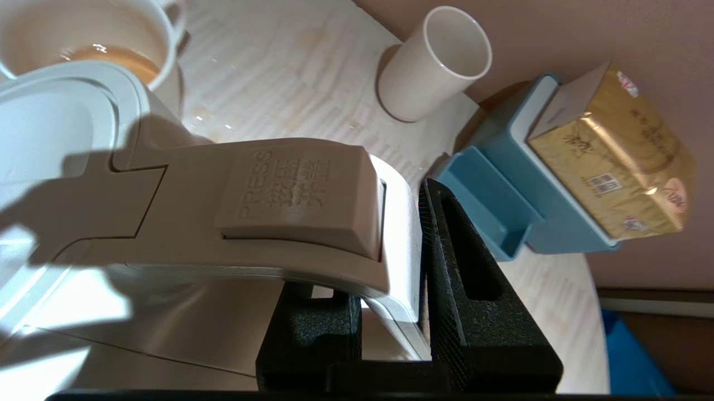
Q1. If I poke the right side of the plain beige cup, as seen in the image, does it move closer to the gold packet seen at x=613, y=150?
A1. No.

Q2. If the plain beige cup tows the gold packet seen at x=613, y=150 behind it, which way is the pair heading in the image, right or left?
A2. Left.

Q3. Starting a slow upward pan at the bottom of the picture, which would a viewer see before the other: the gold packet seen at x=613, y=150 or the plain beige cup?
A3. The gold packet.

